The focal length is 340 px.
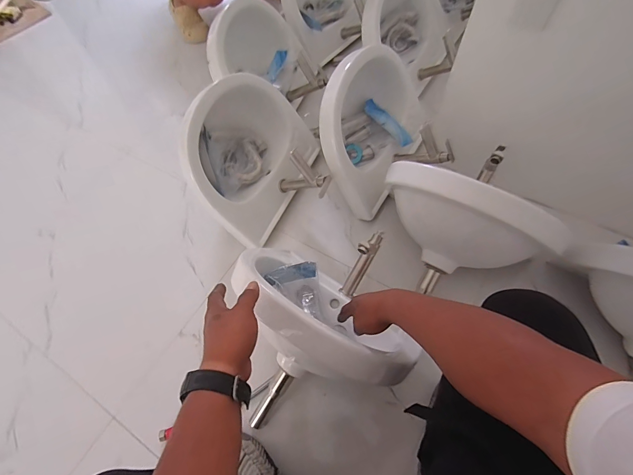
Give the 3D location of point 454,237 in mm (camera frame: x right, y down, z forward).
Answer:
(301, 1, 745)

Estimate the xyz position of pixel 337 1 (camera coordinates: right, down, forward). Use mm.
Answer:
(84, -947, 1361)

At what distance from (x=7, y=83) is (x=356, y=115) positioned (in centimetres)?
189.1

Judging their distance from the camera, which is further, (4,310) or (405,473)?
(4,310)

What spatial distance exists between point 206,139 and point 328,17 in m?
0.79

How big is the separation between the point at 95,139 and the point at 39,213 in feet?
1.11

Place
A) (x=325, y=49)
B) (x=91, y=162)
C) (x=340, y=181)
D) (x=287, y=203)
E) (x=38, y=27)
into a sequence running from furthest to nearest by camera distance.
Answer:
(x=38, y=27), (x=325, y=49), (x=91, y=162), (x=287, y=203), (x=340, y=181)

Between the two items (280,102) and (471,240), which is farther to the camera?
(280,102)

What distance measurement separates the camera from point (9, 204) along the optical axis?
1085 mm

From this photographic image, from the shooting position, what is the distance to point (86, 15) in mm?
1735

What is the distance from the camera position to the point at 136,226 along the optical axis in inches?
40.28

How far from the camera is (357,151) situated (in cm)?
94.4

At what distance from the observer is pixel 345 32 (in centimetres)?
132.1

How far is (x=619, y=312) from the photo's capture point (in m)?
0.70

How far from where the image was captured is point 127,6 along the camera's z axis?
1.83 m

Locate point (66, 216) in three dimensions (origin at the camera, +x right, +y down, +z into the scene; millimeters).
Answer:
(-791, -67, 1048)

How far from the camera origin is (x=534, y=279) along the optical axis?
2.891ft

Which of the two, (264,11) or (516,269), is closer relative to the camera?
(516,269)

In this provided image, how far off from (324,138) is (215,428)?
0.68m

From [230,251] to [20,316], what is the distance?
1.890 ft

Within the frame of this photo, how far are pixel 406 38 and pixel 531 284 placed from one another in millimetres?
939

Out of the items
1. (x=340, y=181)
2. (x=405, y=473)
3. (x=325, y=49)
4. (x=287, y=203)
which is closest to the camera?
(x=405, y=473)

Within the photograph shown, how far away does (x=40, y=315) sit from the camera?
0.89 m
